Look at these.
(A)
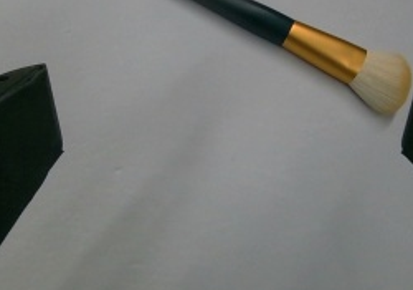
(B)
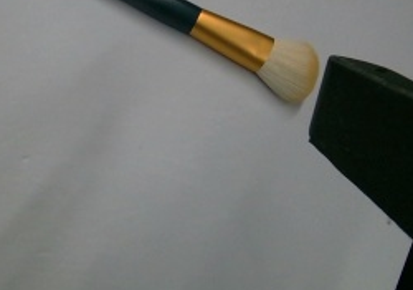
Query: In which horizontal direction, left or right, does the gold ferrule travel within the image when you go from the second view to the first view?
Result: right
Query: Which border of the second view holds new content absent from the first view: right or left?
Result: right
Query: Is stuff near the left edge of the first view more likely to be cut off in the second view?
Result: yes
